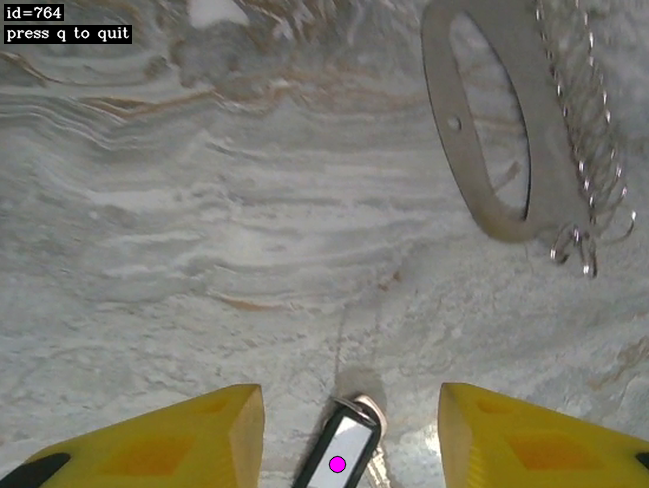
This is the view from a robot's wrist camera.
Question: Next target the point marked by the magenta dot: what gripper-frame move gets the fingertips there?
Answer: left: 4 mm / down: 83 mm / forward: 53 mm

